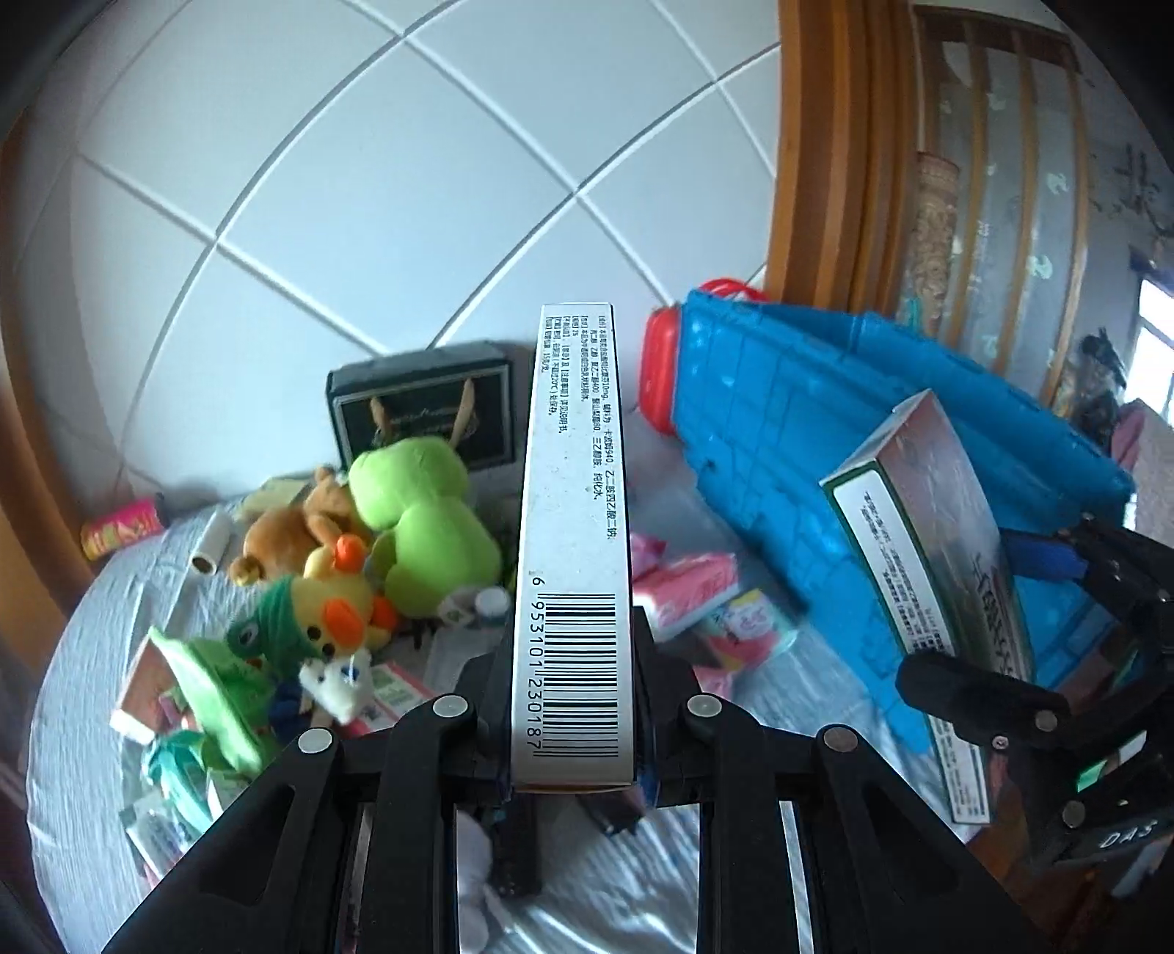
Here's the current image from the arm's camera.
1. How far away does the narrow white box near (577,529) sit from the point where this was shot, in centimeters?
The narrow white box near (577,529) sits about 9.6 centimeters away.
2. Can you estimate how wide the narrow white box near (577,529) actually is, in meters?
0.023 meters or so.
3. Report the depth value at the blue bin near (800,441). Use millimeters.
That's 391 millimeters.
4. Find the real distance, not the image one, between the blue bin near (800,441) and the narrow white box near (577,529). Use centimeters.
It's about 36.8 centimeters.
